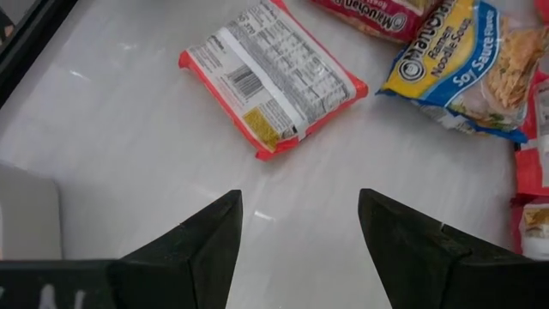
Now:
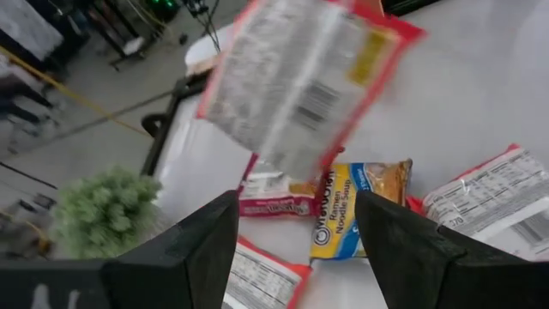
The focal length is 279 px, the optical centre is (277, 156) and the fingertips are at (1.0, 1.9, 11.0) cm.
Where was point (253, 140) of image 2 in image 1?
out of view
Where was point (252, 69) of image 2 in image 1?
out of view
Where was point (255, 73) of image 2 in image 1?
out of view
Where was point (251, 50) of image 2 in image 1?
out of view
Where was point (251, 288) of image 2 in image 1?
[293, 77]
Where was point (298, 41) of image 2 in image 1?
out of view
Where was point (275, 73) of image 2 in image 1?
out of view
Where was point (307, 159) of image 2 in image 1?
out of view
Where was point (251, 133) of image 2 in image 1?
out of view
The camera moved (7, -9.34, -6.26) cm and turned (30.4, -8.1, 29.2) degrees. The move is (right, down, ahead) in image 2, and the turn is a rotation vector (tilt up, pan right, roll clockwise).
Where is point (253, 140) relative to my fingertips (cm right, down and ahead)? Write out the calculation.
Same point in image 1: out of view, so can't triangulate
Depth: about 20.8 cm
Right of the camera = (x - centre x) * depth / focal length = (253 - 277) * 20.8 / 279 = -1.8 cm
Down from the camera = (y - centre y) * depth / focal length = (140 - 156) * 20.8 / 279 = -1.2 cm
Offset = (right, down, depth) - fingertips = (-1.8, -1.2, 20.8) - (1.0, 1.9, 11.0) = (-2.8, -3.1, 9.8) cm
Between the fingers? no
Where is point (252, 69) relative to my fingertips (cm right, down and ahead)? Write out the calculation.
Same point in image 1: out of view, so can't triangulate
Depth: about 18.1 cm
Right of the camera = (x - centre x) * depth / focal length = (252 - 277) * 18.1 / 279 = -1.6 cm
Down from the camera = (y - centre y) * depth / focal length = (69 - 156) * 18.1 / 279 = -5.6 cm
Offset = (right, down, depth) - fingertips = (-1.6, -5.6, 18.1) - (1.0, 1.9, 11.0) = (-2.6, -7.5, 7.1) cm
Between the fingers? no
